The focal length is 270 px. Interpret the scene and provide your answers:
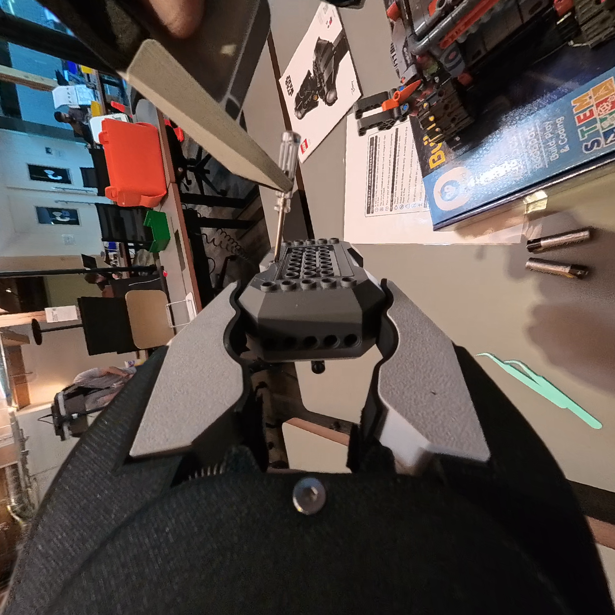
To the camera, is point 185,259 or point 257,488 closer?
point 257,488

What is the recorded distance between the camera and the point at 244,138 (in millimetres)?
105

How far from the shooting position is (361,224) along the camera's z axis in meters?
0.478

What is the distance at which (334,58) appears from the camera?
0.469 meters

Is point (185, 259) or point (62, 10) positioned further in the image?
point (185, 259)

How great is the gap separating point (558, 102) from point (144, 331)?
70.04 inches

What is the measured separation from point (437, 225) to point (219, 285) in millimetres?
2564

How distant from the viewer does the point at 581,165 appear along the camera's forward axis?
0.726 feet

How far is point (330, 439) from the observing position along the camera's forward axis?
52.1 cm

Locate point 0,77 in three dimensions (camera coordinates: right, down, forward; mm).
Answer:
(-5507, -4127, 4931)

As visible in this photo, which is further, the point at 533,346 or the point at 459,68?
the point at 533,346

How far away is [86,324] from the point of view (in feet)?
4.268

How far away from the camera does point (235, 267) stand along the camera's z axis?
2.748 m

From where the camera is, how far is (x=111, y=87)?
187.66 inches

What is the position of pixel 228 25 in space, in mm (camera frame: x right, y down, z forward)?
(-27, -96, 92)

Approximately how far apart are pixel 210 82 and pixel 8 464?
24.881 ft

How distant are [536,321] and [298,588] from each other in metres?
0.376
